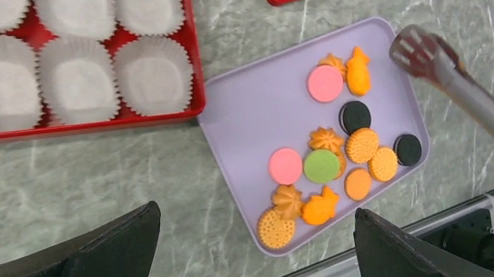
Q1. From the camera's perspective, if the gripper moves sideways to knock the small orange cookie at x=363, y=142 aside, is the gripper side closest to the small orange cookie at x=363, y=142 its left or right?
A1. Right

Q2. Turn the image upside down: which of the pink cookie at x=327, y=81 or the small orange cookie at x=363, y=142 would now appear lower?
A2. The pink cookie

